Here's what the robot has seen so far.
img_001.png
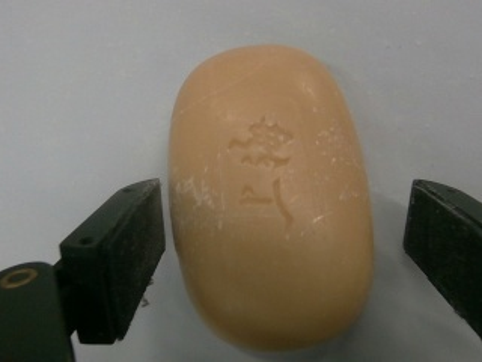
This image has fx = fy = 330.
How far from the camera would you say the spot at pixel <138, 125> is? 12.1 cm
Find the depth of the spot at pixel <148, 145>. 11.9 cm
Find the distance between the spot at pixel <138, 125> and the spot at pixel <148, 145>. 0.8 cm
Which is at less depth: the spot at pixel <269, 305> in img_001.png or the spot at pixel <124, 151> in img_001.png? the spot at pixel <269, 305> in img_001.png
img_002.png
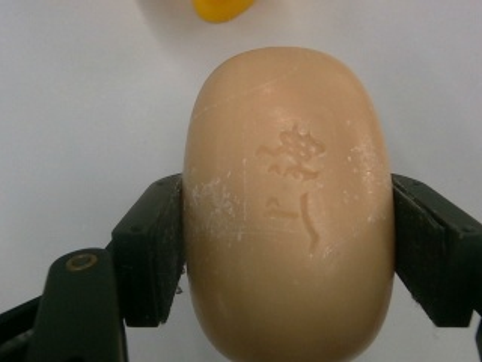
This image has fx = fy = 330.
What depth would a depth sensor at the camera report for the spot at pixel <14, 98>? 17.3 cm
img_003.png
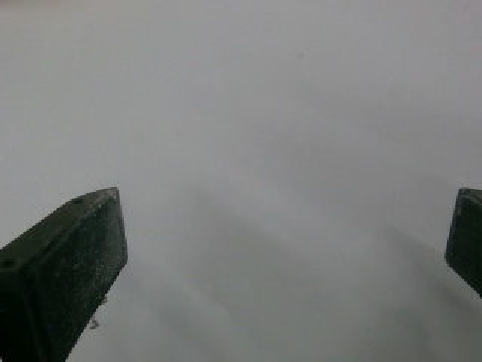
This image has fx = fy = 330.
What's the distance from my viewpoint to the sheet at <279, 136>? 13.0 cm
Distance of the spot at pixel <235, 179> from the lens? 12.4 cm
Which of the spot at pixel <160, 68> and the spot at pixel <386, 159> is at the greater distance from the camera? the spot at pixel <160, 68>
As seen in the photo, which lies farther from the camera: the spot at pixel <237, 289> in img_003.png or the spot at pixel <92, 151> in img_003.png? the spot at pixel <92, 151> in img_003.png
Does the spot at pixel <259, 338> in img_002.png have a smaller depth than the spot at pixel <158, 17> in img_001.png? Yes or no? yes
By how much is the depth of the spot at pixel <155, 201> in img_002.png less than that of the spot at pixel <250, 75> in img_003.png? 6.5 cm
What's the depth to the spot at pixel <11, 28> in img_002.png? 18.3 cm
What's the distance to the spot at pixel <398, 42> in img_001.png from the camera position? 11.2 cm
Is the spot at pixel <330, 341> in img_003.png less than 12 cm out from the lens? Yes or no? yes
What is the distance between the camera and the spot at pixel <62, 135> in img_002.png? 16.8 cm
